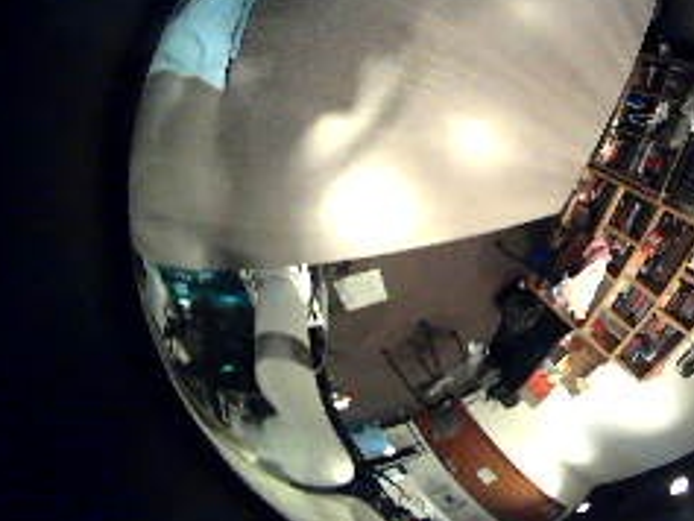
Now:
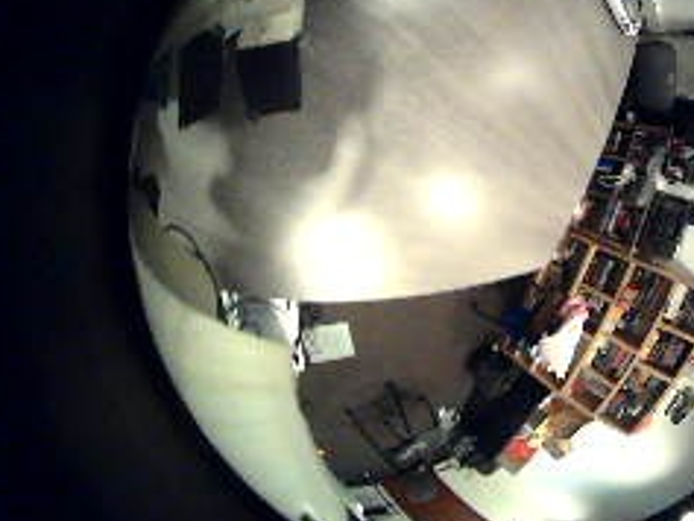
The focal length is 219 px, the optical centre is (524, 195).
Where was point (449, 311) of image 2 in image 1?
[477, 251]
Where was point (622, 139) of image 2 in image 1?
[655, 73]
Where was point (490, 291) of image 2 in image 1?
[515, 232]
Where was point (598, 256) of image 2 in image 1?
[626, 198]
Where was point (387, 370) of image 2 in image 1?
[421, 309]
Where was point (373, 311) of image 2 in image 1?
[404, 256]
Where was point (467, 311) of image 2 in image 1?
[494, 250]
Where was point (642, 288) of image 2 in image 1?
[669, 235]
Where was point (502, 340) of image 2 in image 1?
[528, 277]
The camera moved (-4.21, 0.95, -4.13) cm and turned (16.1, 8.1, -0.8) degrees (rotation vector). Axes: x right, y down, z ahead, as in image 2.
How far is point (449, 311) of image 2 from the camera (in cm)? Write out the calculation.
In image 1: (477, 251)
Lens distortion: too large to triangulate
Depth by eye ≈ 139.9 cm
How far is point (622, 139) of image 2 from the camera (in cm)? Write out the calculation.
In image 1: (655, 73)
Lens distortion: too large to triangulate
Depth by eye ≈ 216.8 cm
